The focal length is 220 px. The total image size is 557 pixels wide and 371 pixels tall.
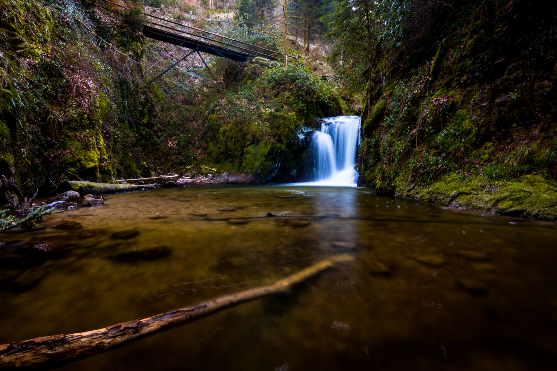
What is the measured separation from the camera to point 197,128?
13906 mm

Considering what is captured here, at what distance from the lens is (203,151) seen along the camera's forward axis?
13227mm

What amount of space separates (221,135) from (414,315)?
1265 centimetres

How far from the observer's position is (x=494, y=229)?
9.63 ft

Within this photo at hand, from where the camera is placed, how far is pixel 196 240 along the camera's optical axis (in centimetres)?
267

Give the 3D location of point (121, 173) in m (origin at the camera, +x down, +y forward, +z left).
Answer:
(-0.47, 8.51, 6.02)

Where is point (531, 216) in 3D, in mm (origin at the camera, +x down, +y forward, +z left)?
(471, 3402, -3872)

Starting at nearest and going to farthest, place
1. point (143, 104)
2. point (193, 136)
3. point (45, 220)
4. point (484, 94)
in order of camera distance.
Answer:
point (45, 220)
point (484, 94)
point (143, 104)
point (193, 136)

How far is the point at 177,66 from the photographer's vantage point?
16234 mm

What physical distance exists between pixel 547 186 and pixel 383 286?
410 centimetres

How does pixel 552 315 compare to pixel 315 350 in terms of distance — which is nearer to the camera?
pixel 315 350

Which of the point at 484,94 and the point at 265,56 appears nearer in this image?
the point at 484,94

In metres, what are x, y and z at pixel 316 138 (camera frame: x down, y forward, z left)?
(-2.48, 11.82, -2.00)

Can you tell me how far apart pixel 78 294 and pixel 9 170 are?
475cm

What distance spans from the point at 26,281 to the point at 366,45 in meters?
12.1

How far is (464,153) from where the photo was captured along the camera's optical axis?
489 centimetres

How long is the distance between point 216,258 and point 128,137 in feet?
32.6

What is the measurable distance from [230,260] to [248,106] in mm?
11367

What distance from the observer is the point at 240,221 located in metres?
3.57

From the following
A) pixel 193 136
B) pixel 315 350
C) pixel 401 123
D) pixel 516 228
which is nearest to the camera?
pixel 315 350

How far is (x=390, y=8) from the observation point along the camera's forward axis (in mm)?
6934

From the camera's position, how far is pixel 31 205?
4215 mm

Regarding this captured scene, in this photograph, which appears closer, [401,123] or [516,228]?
[516,228]
